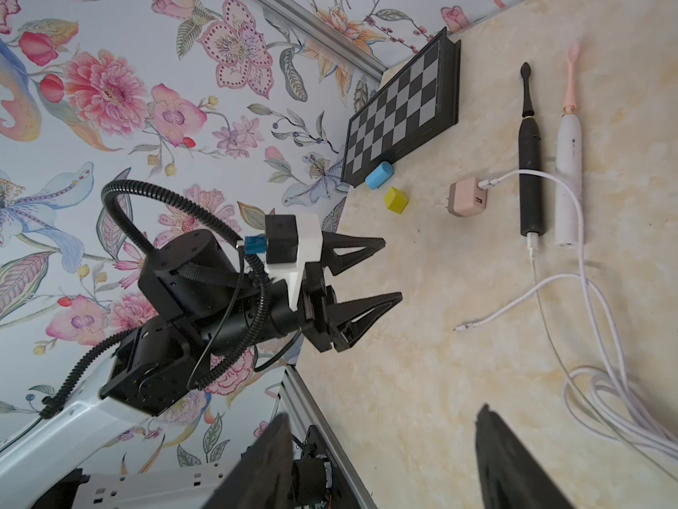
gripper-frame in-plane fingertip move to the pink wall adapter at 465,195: Right 0.103m; down 0.045m.
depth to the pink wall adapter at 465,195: 0.434m.
